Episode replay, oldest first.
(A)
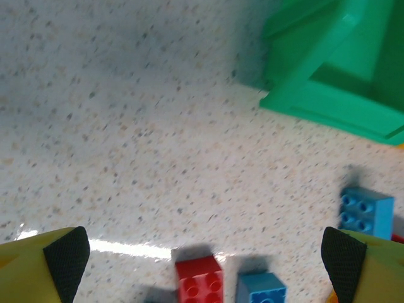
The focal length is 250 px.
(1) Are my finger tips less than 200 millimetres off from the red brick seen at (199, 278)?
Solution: Yes.
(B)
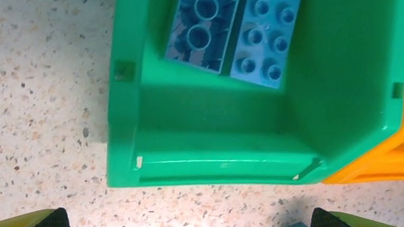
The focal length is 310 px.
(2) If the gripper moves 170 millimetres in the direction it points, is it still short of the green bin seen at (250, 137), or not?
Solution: No.
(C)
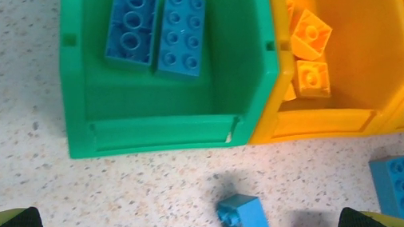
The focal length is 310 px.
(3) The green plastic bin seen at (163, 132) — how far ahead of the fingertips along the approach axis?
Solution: 102 millimetres.
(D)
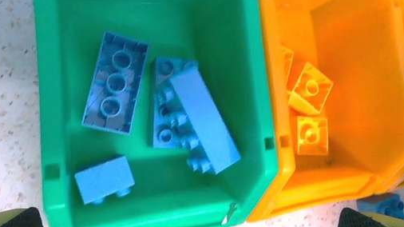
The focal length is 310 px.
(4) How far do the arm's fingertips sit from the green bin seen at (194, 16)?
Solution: 185 millimetres.
